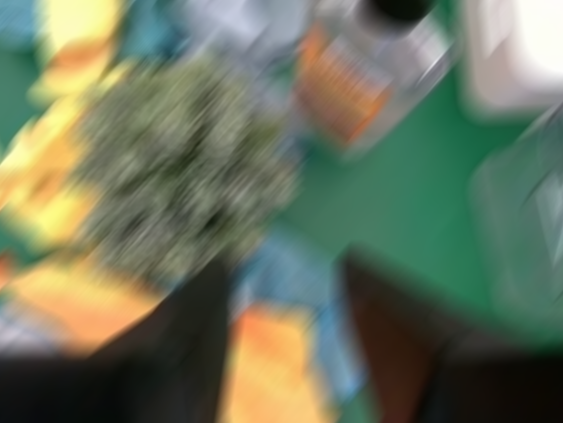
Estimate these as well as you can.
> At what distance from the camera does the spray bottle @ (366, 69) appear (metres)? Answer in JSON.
{"answer_m": 0.208}
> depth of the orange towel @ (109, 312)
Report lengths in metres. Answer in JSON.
{"answer_m": 0.220}
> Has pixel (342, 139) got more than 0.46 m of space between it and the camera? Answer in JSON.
{"answer": false}
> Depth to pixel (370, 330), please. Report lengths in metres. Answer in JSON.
{"answer_m": 0.085}
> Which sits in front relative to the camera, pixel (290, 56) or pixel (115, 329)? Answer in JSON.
{"answer": "pixel (115, 329)"}
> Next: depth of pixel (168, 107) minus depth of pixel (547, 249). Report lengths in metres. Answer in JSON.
{"answer_m": -0.136}
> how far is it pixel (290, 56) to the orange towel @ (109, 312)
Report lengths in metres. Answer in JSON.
{"answer_m": 0.262}
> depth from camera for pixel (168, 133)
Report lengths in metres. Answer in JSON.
{"answer_m": 0.194}
